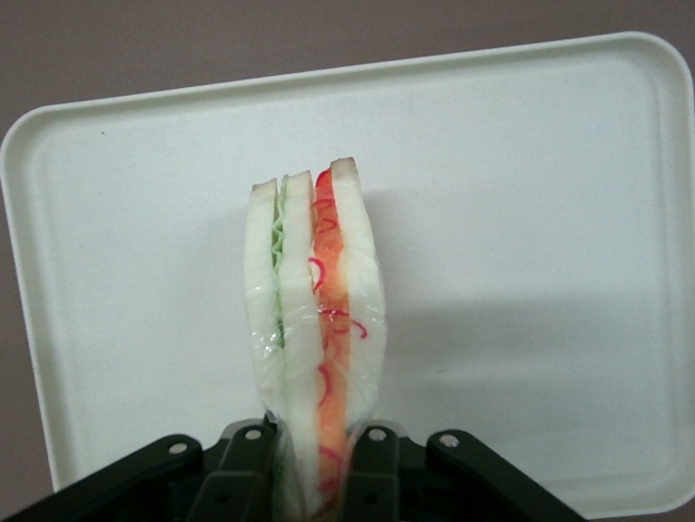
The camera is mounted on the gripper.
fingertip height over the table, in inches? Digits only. 3.3
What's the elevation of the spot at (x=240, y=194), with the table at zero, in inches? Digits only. 0.0
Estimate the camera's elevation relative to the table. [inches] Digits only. 9.6
